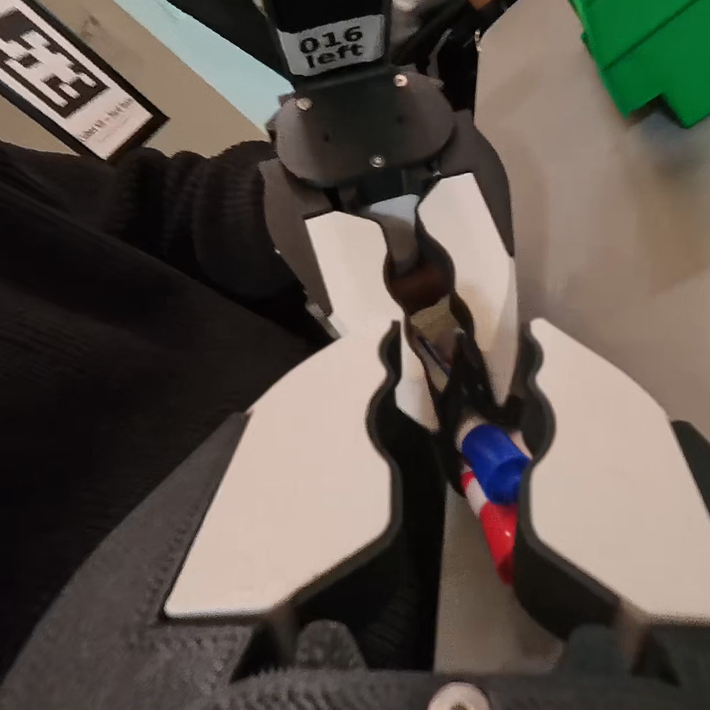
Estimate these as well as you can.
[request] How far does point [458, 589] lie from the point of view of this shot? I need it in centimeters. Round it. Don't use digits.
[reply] nineteen centimetres
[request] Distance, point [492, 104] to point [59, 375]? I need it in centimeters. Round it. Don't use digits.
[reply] thirty-six centimetres
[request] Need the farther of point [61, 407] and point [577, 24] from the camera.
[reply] point [577, 24]
